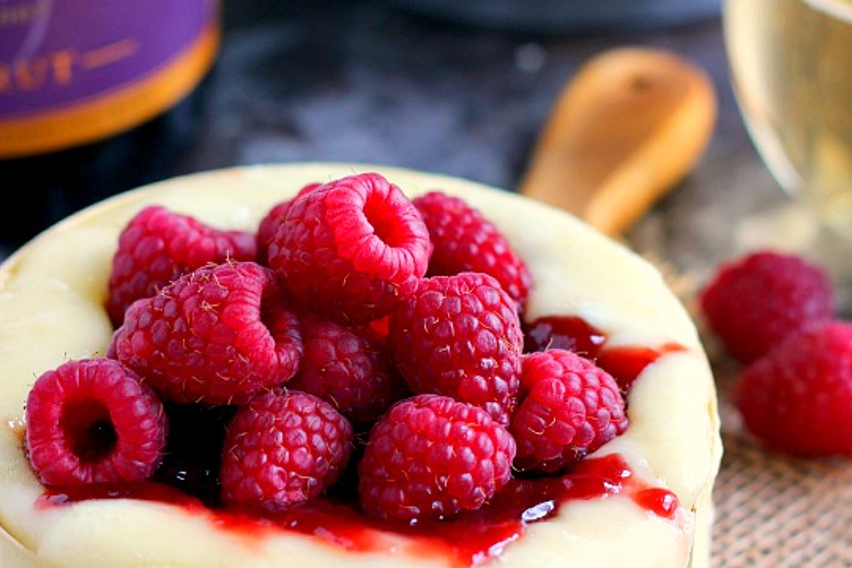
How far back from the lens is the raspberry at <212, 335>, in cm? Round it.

35 cm

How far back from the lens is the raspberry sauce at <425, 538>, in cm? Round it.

35 cm

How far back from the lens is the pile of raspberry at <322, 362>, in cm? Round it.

36 cm

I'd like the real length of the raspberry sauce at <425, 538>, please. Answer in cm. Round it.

9 cm

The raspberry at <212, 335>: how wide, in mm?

19 mm

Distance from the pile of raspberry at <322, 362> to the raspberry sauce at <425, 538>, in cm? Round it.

3 cm

